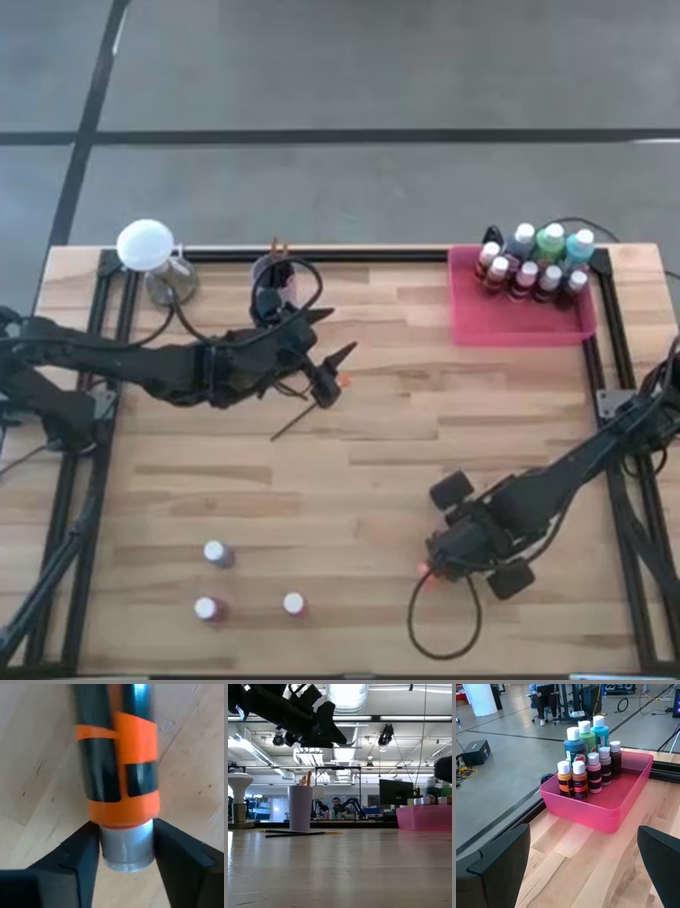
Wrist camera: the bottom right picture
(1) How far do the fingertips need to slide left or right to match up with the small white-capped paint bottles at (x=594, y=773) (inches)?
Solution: 2.2 inches right, more or less.
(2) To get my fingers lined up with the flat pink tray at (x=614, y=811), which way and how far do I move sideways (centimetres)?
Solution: Roughly 7.3 centimetres right.
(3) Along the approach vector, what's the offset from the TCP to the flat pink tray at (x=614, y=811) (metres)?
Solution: Approx. 0.227 metres.
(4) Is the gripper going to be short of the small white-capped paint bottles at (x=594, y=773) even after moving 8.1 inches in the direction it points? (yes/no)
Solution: yes
